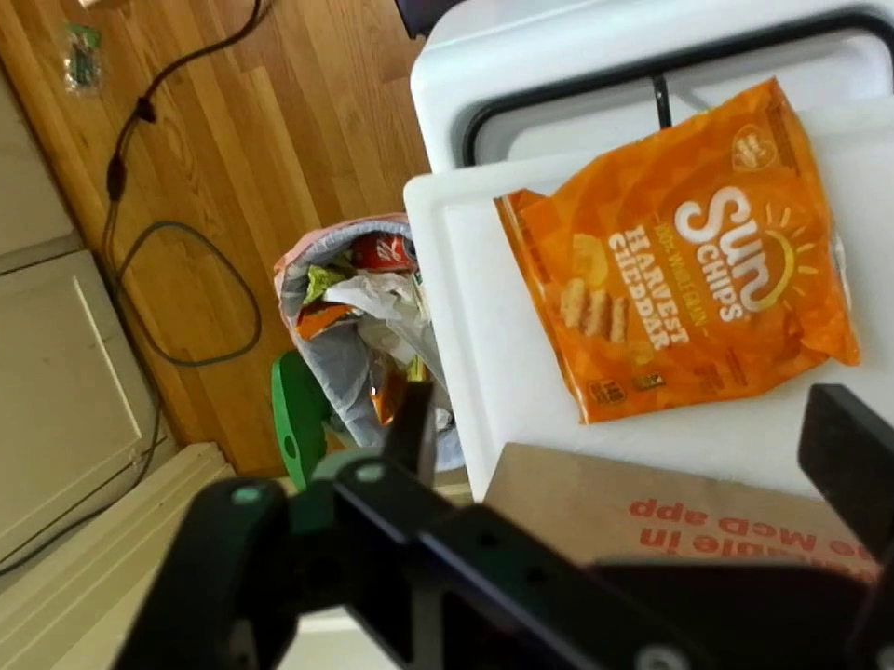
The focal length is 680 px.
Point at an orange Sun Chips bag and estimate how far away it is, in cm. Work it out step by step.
Pixel: (679, 254)
Endpoints: (545, 330), (829, 215)
Apparent size = sqrt((829 - 545)^2 + (330 - 215)^2) = 306 px
Physical size ≈ 14.6 cm
Distance from the camera = focal length * physical size / apparent size = 680 * 14.6 / 306 = 32.4 cm
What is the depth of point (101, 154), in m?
1.518
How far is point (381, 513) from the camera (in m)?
0.104
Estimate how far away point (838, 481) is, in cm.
14.3
